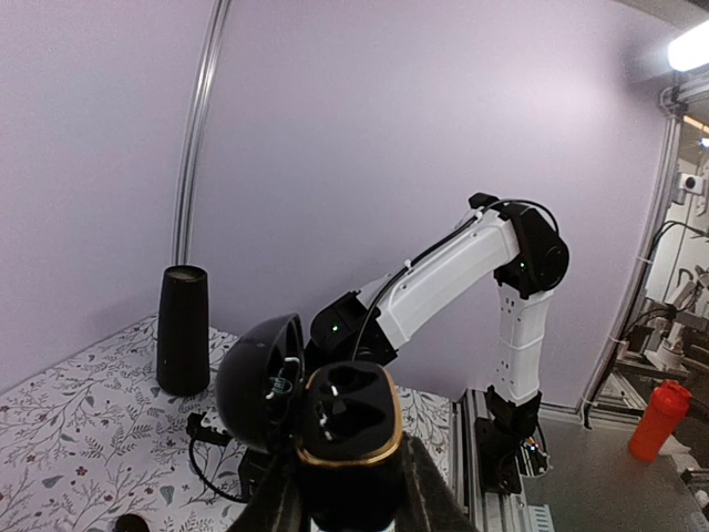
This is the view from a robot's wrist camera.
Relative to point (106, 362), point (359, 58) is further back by 3.9 inches.
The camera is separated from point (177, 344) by 21.7 inches.
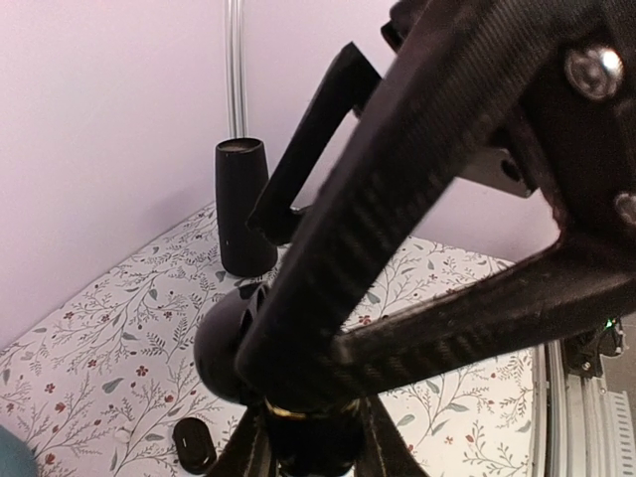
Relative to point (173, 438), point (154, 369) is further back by 3.1 inches.
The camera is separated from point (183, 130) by 25.3 inches.
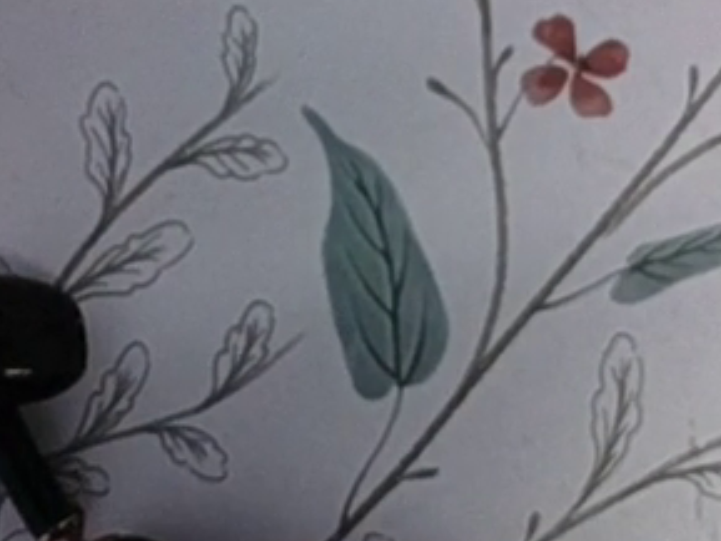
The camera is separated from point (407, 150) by 4.0 inches.
